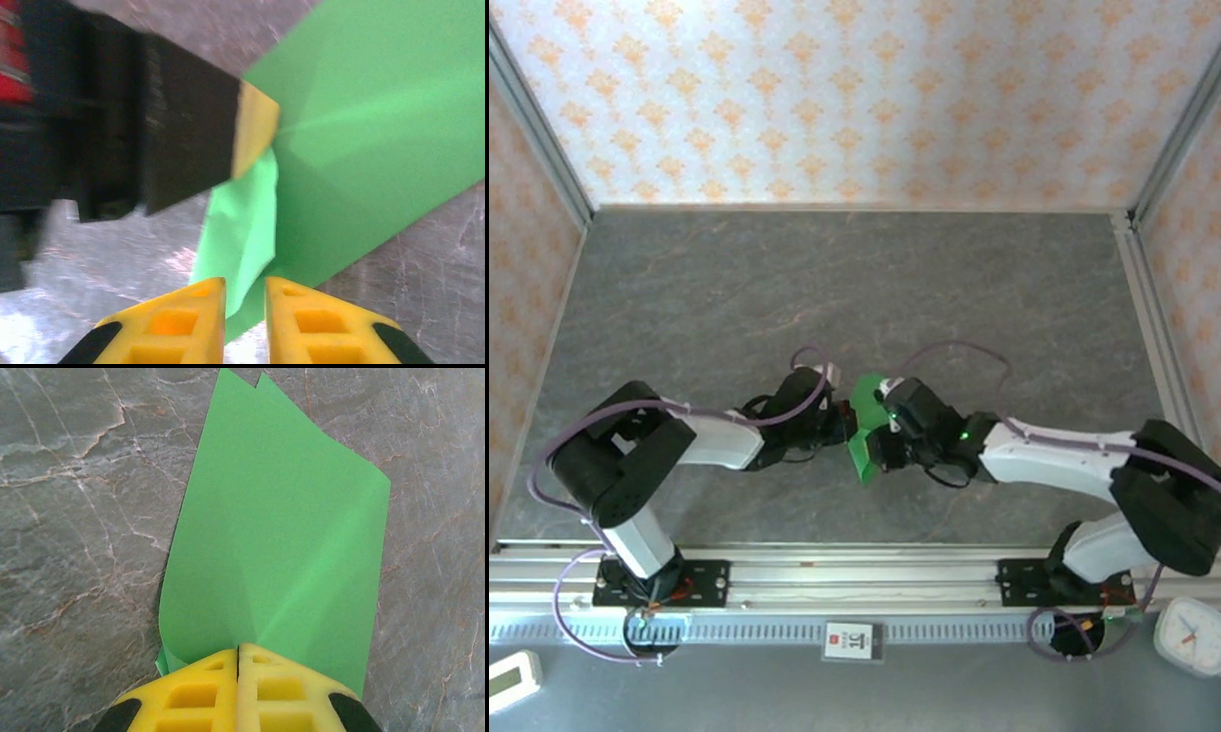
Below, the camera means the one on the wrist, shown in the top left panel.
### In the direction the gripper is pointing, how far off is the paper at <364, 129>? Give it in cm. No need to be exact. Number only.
5

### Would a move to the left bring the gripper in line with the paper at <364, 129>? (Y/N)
N

